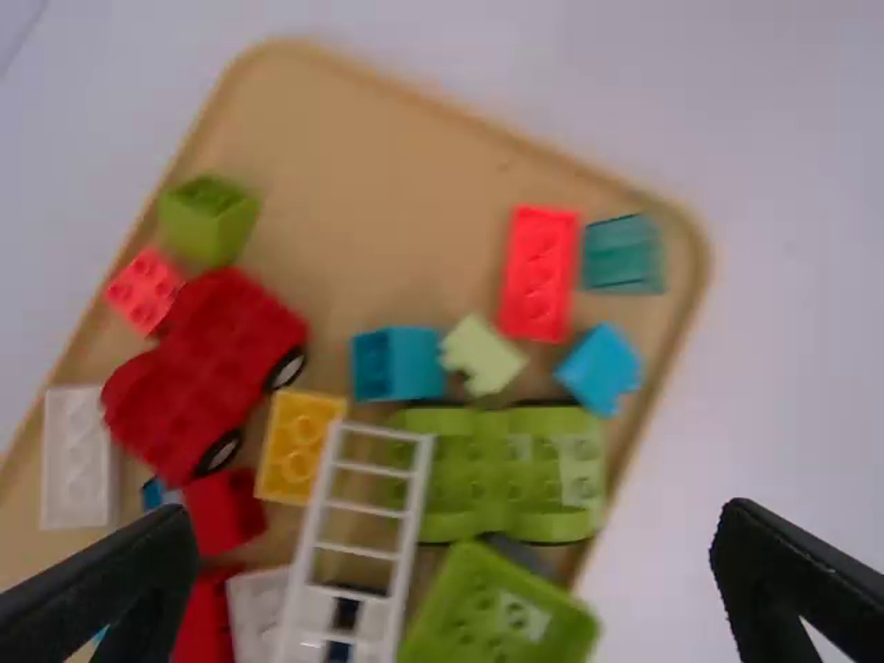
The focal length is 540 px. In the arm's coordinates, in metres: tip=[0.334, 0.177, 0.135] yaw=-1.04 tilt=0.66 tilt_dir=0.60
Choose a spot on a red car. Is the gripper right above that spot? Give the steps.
Red car: pixel (207, 375)
Going straight down, the gripper lands at: (474, 481)
Error right in the picture ≈ -0.119 m
Error up in the picture ≈ 0.047 m
Picture right, in the arm's axes = (cos(yaw), sin(yaw)) = (cos(-1.04), sin(-1.04)) = (0.506, -0.862)
Picture up, in the arm's axes = (-sin(yaw), cos(yaw)) = (0.862, 0.506)
Move = error right × picture right + error up × picture up = -0.119 × (0.506, -0.862) + 0.047 × (0.862, 0.506) = (-0.020, 0.126) m
Goal = tip + move = (0.334, 0.177) + (-0.020, 0.126) = (0.314, 0.303) m
Length of the move = √((-0.020)² + 0.126²) = 0.128 m
Lined up (within 0.02 m)? 0.128 ≥ 0.02, so no
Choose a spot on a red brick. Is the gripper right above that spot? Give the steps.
Red brick: pixel (540, 274)
Going straight down, the gripper lands at: (474, 481)
Error right in the picture ≈ 0.032 m
Error up in the picture ≈ 0.092 m
Picture right, in the arm's axes = (cos(yaw), sin(yaw)) = (cos(-1.04), sin(-1.04)) = (0.506, -0.862)
Picture up, in the arm's axes = (-sin(yaw), cos(yaw)) = (0.862, 0.506)
Move = error right × picture right + error up × picture up = 0.032 × (0.506, -0.862) + 0.092 × (0.862, 0.506) = (0.095, 0.019) m
Goal = tip + move = (0.334, 0.177) + (0.095, 0.019) = (0.429, 0.196) m
Length of the move = √(0.095² + 0.019²) = 0.097 m
Lined up (within 0.02 m)? 0.097 ≥ 0.02, so no
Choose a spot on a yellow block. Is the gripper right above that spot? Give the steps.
Yellow block: pixel (285, 470)
Going straight down, the gripper lands at: (474, 481)
Error right in the picture ≈ -0.082 m
Error up in the picture ≈ 0.004 m
Picture right, in the arm's axes = (cos(yaw), sin(yaw)) = (cos(-1.04), sin(-1.04)) = (0.506, -0.862)
Picture up, in the arm's axes = (-sin(yaw), cos(yaw)) = (0.862, 0.506)
Move = error right × picture right + error up × picture up = -0.082 × (0.506, -0.862) + 0.004 × (0.862, 0.506) = (-0.038, 0.073) m
Goal = tip + move = (0.334, 0.177) + (-0.038, 0.073) = (0.296, 0.250) m
Length of the move = √((-0.038)² + 0.073²) = 0.082 m
Lined up (within 0.02 m)? 0.082 ≥ 0.02, so no
